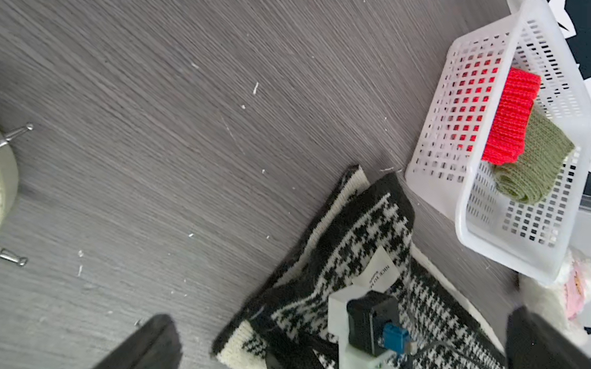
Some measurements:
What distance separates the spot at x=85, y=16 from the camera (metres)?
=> 0.220 metres
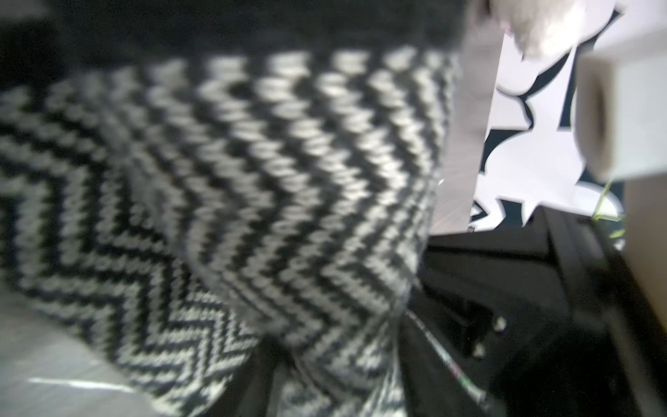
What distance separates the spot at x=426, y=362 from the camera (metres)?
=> 0.070 metres
